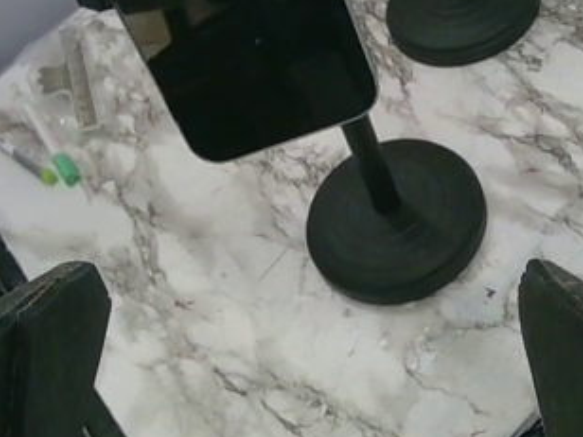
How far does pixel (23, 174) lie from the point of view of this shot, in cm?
63.2
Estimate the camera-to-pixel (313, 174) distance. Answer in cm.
50.9
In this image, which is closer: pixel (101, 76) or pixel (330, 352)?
pixel (330, 352)
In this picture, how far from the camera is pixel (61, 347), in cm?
12.8
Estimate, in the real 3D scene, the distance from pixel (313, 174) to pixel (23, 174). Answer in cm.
26.8
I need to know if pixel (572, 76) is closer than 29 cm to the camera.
no
